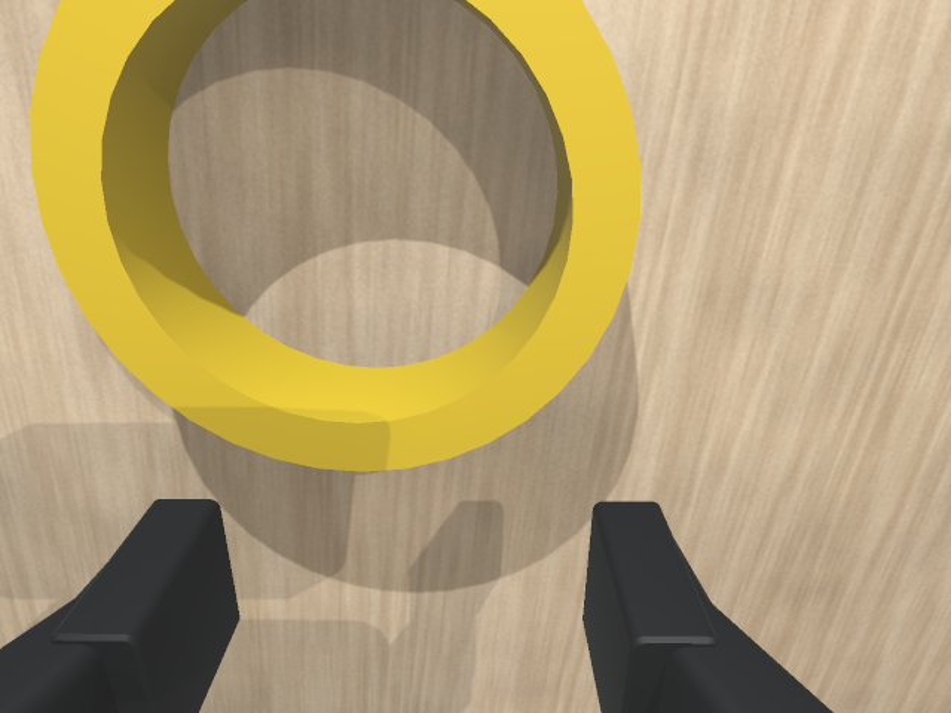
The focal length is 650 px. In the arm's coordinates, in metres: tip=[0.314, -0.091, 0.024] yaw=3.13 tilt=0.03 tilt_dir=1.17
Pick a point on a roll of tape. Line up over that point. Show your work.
Roll of tape: at (245, 370)
Spot straight below the gripper: (431, 410)
Error right in the image: about -0.034 m
Error up in the image: about 0.019 m
Image right, in the arm's axes = (cos(yaw), sin(yaw)) = (cos(3.13), sin(3.13)) = (-1.000, 0.012)
Image up, in the arm's axes = (-sin(yaw), cos(yaw)) = (-0.012, -1.000)
Move = error right * image right + error up * image up = -0.034 * (-1.000, 0.012) + 0.019 * (-0.012, -1.000) = (0.034, -0.019) m
New position = tip + move = (0.314, -0.091) + (0.034, -0.019) = (0.348, -0.110) m
Distance to move = sqrt(0.034^2 + (-0.019)^2) = 0.039 m
Lined up before moving (within 0.02 m)? 0.039 >= 0.02, so no
